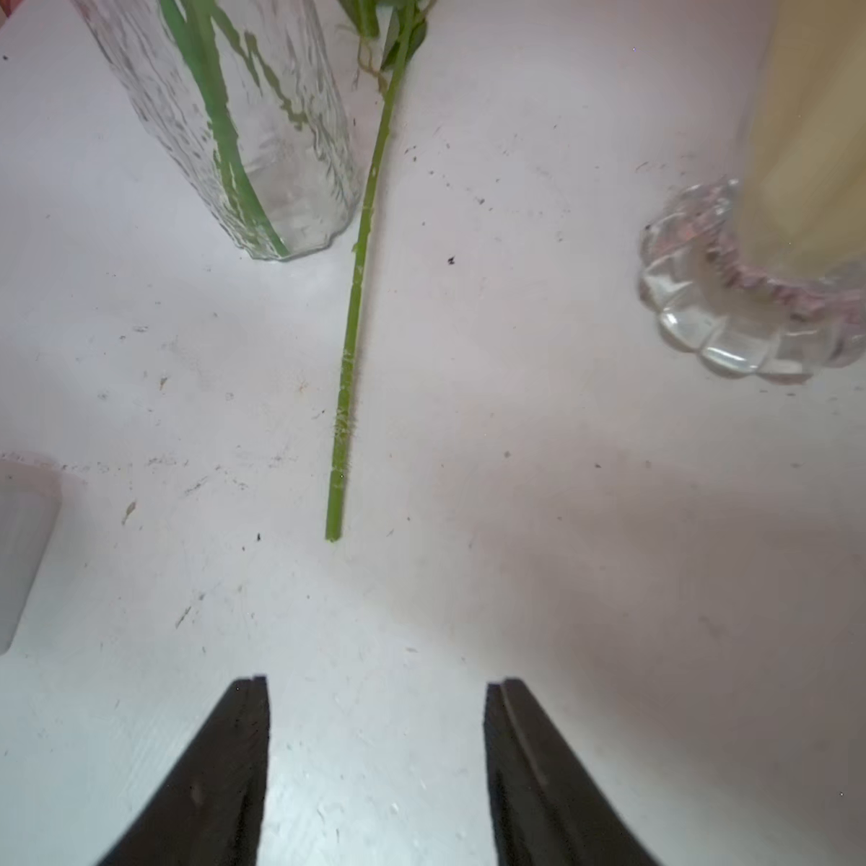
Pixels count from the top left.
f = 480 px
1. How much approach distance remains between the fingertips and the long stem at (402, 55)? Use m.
0.276m
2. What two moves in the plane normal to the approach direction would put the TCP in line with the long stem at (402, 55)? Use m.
right by 0.007m, up by 0.144m
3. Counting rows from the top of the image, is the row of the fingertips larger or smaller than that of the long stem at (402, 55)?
larger
